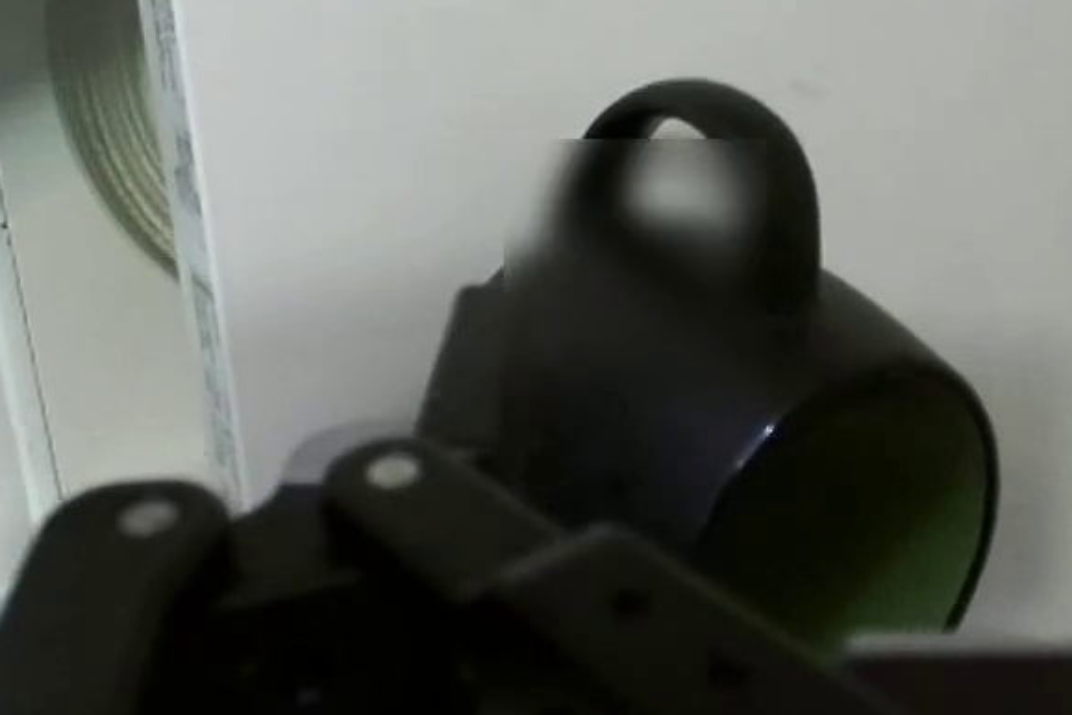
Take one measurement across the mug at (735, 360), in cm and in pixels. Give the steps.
Actual size: about 11.9 cm
Edges: (541, 237), (993, 524)
Size in pixels = sqrt((993 - 541)^2 + (524 - 237)^2) = 535 px
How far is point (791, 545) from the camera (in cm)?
26.4
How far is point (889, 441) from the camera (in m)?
0.27
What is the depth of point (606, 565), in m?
0.09
